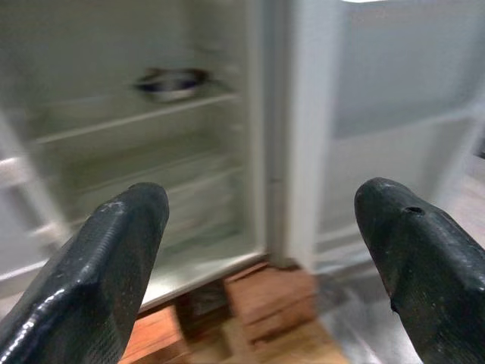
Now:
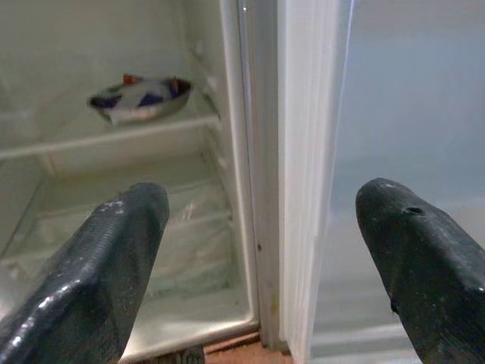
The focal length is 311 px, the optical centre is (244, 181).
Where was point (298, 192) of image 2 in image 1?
[309, 125]
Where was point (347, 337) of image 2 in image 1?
[336, 232]
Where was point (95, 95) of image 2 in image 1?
[140, 84]
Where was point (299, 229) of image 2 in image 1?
[309, 151]
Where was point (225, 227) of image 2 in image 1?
[235, 181]
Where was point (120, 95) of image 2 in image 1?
[160, 82]
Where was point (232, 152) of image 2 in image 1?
[250, 115]
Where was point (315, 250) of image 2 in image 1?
[321, 161]
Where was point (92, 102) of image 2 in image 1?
[141, 88]
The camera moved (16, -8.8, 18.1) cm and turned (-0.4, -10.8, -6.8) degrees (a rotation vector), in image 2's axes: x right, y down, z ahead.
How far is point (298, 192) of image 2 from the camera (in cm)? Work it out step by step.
Same point in image 1: (309, 125)
Lens distortion: small
Without the rotation = (309, 125) rotated by (0.4, 10.8, 6.8) degrees = (380, 131)
Parallax in x = 380 - 298 = 82 px
Pixels from centre = 380 - 244 = 136 px
Depth = (focal length * move right - pixels from centre * move ahead) / parallax = (311 * 16 - 136 * 18.1) / 82 = (4976 - 2461.6) / 82 = 2514.4 / 82 = 30.7 cm
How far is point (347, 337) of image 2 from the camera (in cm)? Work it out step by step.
Same point in image 1: (336, 232)
Lens distortion: small
Without the rotation = (336, 232) rotated by (0.4, 10.8, 6.8) degrees = (397, 249)
Parallax in y = 249 - 337 = -88 px
Pixels from centre = 249 - 181 = 68 px
Depth = (focal length * move down - pixels from centre * move ahead) / parallax = (311 * (-8.8) - 68 * 18.1) / (-88) = (-2736.8 - 1230.8) / (-88) = -3967.6 / (-88) = 45.1 cm
